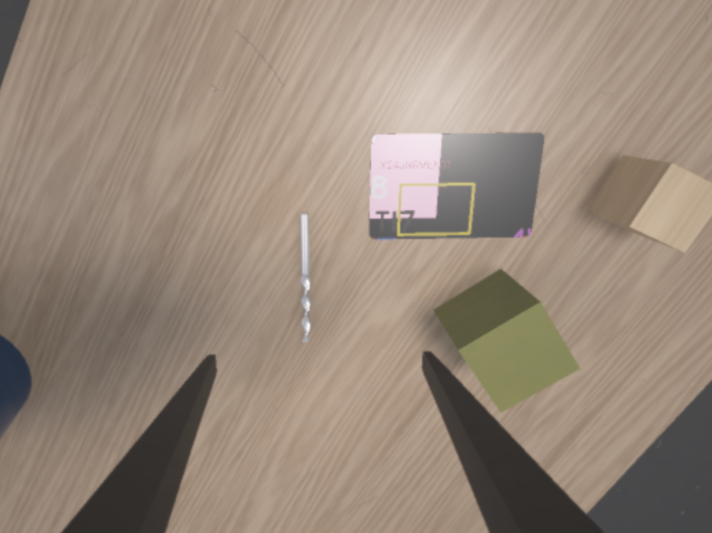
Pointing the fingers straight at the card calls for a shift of 70 millimeters to the right and 55 millimeters up.
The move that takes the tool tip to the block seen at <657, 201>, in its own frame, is 153 millimeters to the right, 52 millimeters up and 46 millimeters forward.
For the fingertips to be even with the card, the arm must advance 76 millimeters.
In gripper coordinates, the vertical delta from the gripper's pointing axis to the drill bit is 10 millimeters up.
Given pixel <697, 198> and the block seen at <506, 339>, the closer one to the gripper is the block seen at <506, 339>.
